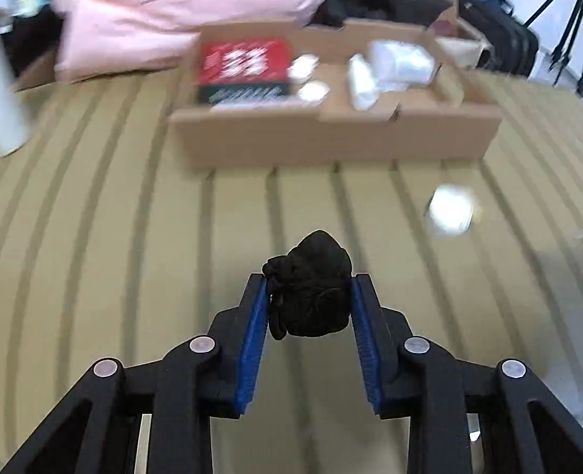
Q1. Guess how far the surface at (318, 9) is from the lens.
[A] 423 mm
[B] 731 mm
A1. [A]

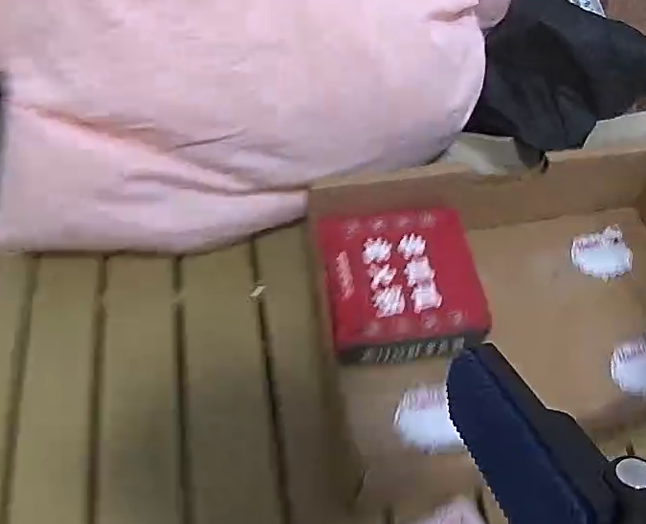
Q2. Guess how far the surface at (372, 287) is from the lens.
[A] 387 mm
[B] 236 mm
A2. [A]

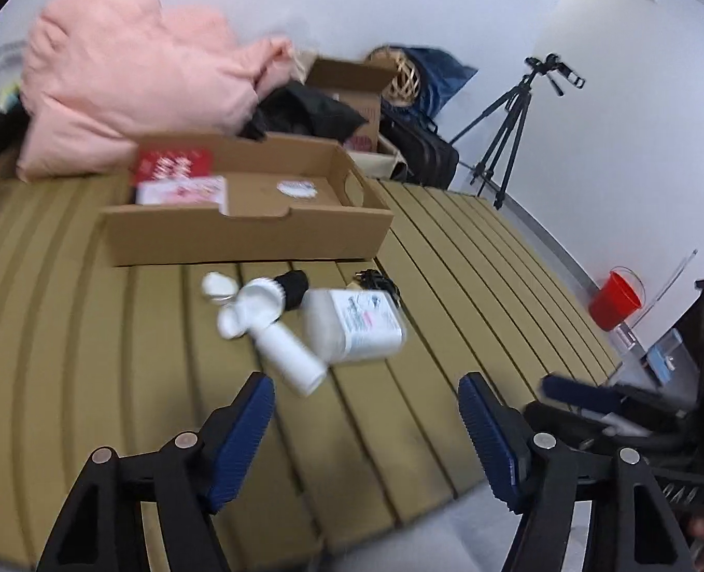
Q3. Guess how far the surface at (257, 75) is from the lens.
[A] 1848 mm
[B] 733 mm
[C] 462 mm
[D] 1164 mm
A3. [C]

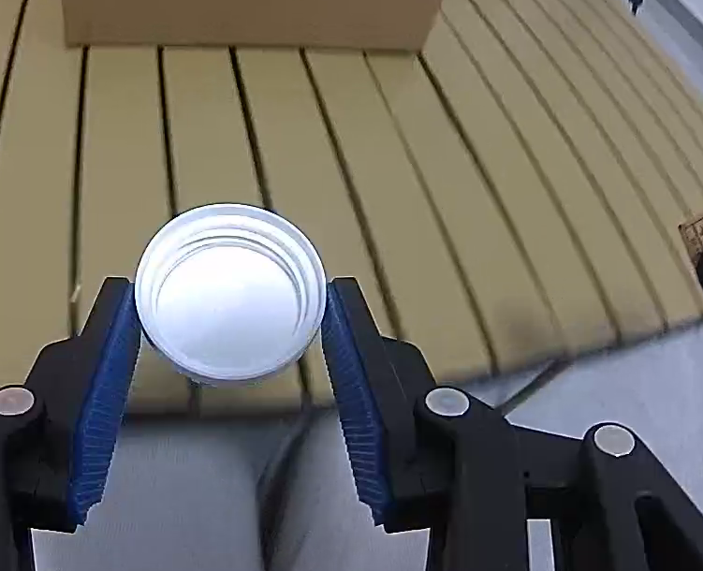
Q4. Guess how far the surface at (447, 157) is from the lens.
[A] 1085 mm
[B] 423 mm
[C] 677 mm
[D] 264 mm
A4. [B]

